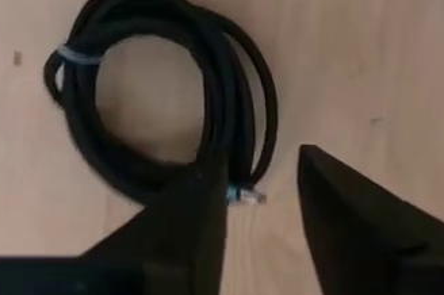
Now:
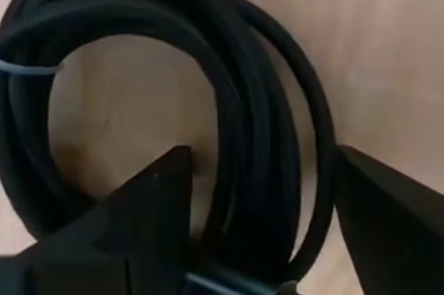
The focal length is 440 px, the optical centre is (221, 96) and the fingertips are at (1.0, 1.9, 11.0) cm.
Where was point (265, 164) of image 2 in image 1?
[232, 116]
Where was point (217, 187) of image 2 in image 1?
[203, 134]
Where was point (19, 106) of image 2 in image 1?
[83, 84]
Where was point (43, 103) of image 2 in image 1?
[94, 81]
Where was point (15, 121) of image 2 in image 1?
[80, 95]
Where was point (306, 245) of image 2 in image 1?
[261, 162]
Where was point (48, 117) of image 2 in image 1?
[95, 89]
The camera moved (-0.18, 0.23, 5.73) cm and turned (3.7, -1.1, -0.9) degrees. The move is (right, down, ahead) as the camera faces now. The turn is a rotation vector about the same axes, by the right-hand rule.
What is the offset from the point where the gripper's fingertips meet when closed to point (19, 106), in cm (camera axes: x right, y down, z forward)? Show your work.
Same point in image 1: (83, 84)
Lens distortion: small
With the camera's turn undone = (83, 84) rotated by (-3.7, 1.1, 0.9) degrees = (92, 110)
Disparity in x = 92 - 19 = 73 px
Pixels from centre = 92 - 221 = -129 px
Depth = (focal length * move right - pixels from centre * move ahead) / disparity = (440 * (-0.18) - (-129) * 5.73) / 73 = (-79.2 - (-739.17)) / 73 = 659.97 / 73 = 9.0 cm
Right of the camera = (x - centre x) * depth / focal length = (19 - 221) * 9.0 / 440 = -4.1 cm
Down from the camera = (y - centre y) * depth / focal length = (106 - 96) * 9.0 / 440 = 0.2 cm
Offset = (right, down, depth) - fingertips = (-4.1, 0.2, 9.0) - (1.0, 1.9, 11.0) = (-5.1, -1.7, -2.0) cm
Between the fingers? no
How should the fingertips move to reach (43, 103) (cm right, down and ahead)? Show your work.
Same point in image 1: (94, 81)
Lens distortion: small
With the camera's turn undone = (94, 81) rotated by (-3.7, 1.1, 0.9) degrees = (103, 108)
Disparity in x = 103 - 43 = 60 px
Pixels from centre = 103 - 221 = -118 px
Depth = (focal length * move right - pixels from centre * move ahead) / disparity = (440 * (-0.18) - (-118) * 5.73) / 60 = (-79.2 - (-676.14)) / 60 = 596.94 / 60 = 9.9 cm
Right of the camera = (x - centre x) * depth / focal length = (43 - 221) * 9.9 / 440 = -4.0 cm
Down from the camera = (y - centre y) * depth / focal length = (103 - 96) * 9.9 / 440 = 0.2 cm
Offset = (right, down, depth) - fingertips = (-4.0, 0.2, 9.9) - (1.0, 1.9, 11.0) = (-5.0, -1.7, -1.1) cm
Between the fingers? no
